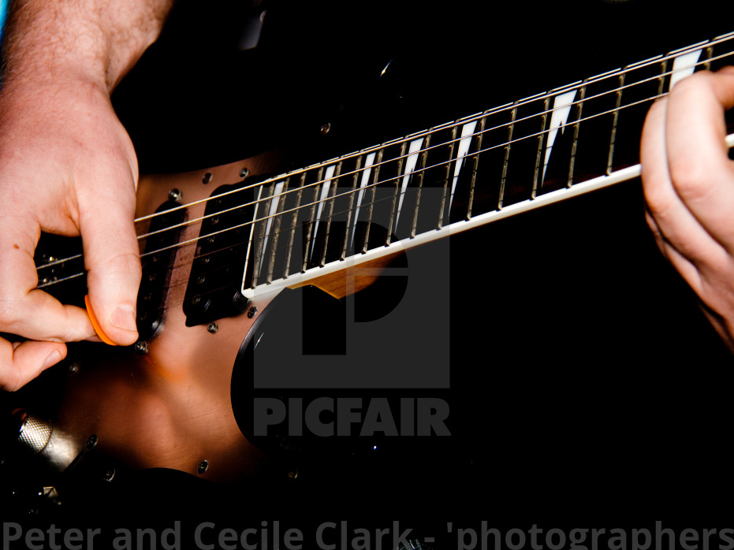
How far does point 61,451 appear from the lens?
0.89 metres

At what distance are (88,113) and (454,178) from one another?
2.10 feet

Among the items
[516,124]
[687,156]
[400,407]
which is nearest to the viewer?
[687,156]

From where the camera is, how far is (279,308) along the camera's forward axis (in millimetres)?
812

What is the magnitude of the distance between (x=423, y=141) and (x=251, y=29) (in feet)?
1.59

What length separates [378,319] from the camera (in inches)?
32.8

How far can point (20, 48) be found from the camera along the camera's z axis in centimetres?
93

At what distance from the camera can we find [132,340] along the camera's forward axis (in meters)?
0.71

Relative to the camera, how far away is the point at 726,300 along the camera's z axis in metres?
0.56

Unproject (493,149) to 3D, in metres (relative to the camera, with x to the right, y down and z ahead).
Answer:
(0.17, -0.17, 0.65)

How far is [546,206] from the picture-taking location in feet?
2.06

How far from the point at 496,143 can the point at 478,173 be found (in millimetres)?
49

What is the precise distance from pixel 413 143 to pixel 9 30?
0.97 m

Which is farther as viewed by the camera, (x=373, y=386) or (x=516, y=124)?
(x=373, y=386)

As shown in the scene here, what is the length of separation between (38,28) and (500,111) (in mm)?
952

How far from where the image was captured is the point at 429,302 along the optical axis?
830 mm

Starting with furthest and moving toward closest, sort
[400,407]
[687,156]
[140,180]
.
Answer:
[140,180], [400,407], [687,156]

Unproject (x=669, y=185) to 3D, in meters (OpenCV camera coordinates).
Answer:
(0.32, -0.10, 0.51)

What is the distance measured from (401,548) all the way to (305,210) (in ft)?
1.99

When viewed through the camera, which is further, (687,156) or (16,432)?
(16,432)

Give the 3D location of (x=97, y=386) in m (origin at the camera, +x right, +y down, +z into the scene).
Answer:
(-0.53, 0.22, 0.89)

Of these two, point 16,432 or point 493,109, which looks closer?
point 493,109

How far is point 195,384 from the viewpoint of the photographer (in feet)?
2.70
